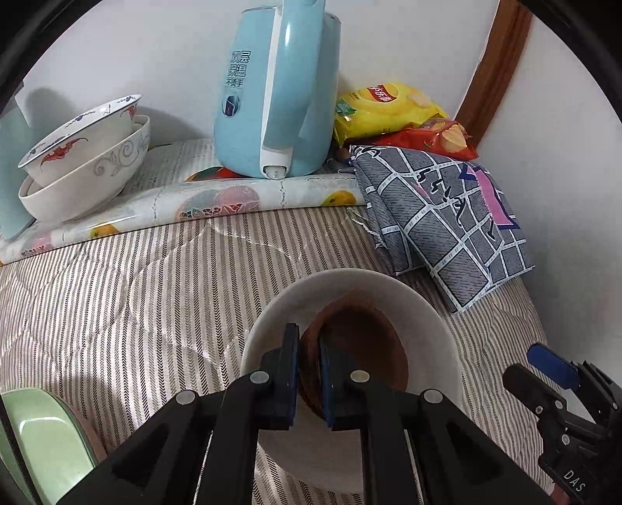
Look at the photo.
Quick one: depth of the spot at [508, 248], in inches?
9.6in
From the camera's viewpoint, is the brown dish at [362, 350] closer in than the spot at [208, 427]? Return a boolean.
false
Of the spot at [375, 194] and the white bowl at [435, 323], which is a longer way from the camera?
the spot at [375, 194]
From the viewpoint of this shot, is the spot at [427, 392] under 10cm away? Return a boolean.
true
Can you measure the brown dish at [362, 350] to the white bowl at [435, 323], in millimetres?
50mm
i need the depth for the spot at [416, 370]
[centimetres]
13.2cm
